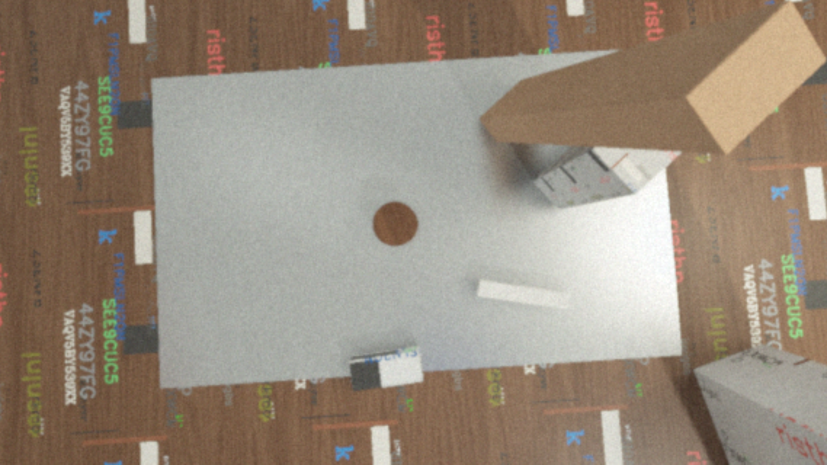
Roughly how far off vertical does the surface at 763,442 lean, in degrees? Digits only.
0
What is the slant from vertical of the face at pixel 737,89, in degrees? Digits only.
74
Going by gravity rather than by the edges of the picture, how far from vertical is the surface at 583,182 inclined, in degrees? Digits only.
0
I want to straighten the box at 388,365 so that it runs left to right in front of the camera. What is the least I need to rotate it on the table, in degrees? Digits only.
8
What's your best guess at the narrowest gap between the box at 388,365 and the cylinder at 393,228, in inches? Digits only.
3
